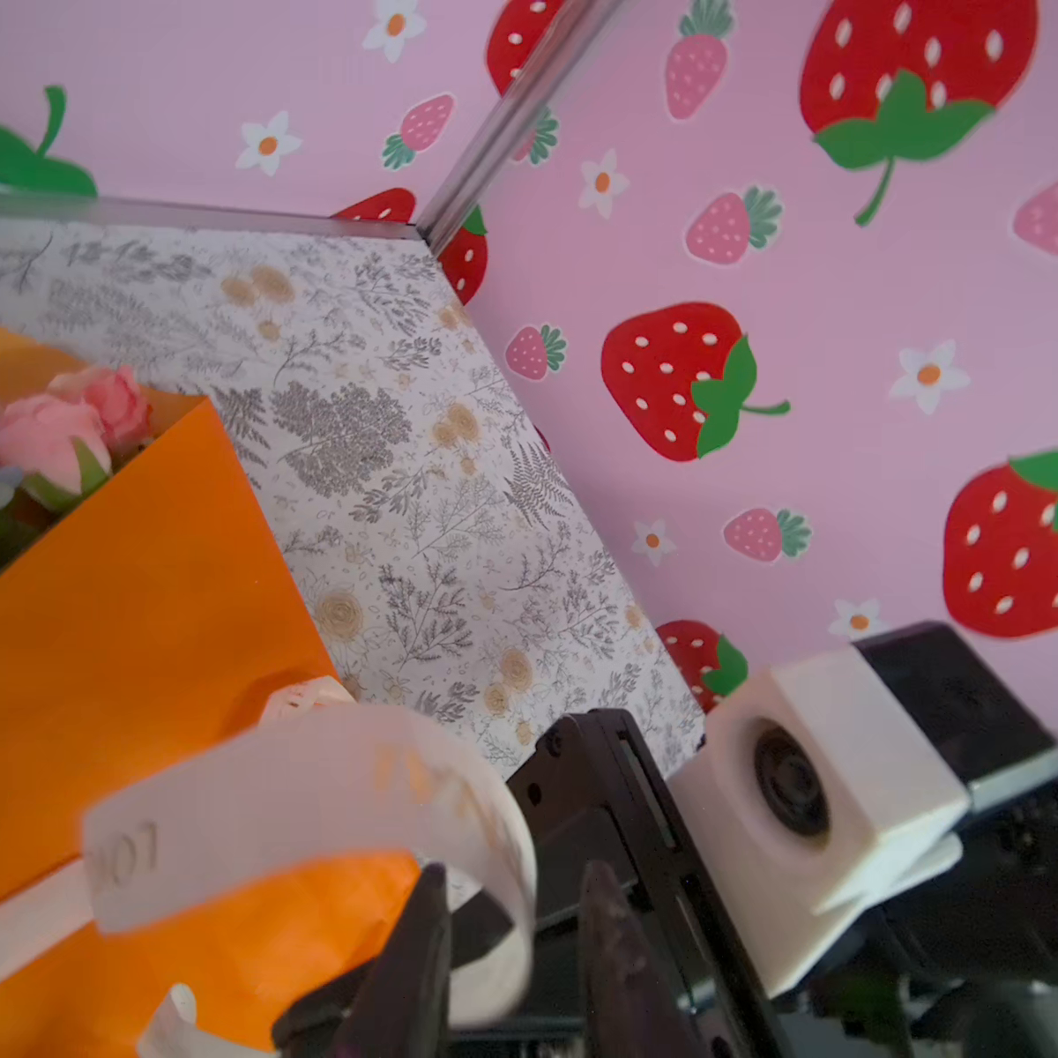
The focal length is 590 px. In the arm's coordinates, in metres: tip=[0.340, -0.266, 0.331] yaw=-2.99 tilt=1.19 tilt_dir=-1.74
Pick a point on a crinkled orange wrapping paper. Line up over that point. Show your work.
Crinkled orange wrapping paper: at (123, 651)
Where the gripper would land: (128, 969)
Error right in the image ≈ -0.050 m
Error up in the image ≈ 0.132 m
Image right, in the arm's axes = (cos(yaw), sin(yaw)) = (cos(-2.99), sin(-2.99)) = (-0.989, -0.151)
Image up, in the arm's axes = (-sin(yaw), cos(yaw)) = (0.151, -0.989)
Move = error right × image right + error up × image up = -0.050 × (-0.989, -0.151) + 0.132 × (0.151, -0.989) = (0.069, -0.123) m
Target = tip + move = (0.340, -0.266) + (0.069, -0.123) = (0.409, -0.389) m
Length of the move = √(0.069² + (-0.123)²) = 0.141 m
Lined up before moving (within 0.02 m)? 0.141 ≥ 0.02, so no
